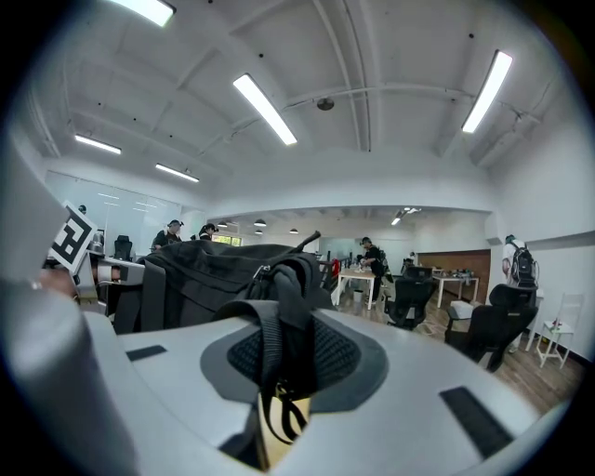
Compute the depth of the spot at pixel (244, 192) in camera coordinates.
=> 13.1 feet
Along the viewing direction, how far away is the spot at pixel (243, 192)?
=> 13.2 feet
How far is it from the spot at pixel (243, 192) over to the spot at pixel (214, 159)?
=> 4.7 feet
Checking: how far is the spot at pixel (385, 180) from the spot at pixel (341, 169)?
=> 3.1 feet
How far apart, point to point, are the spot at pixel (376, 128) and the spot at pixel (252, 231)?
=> 18.4 feet
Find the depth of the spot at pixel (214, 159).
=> 11.8 feet
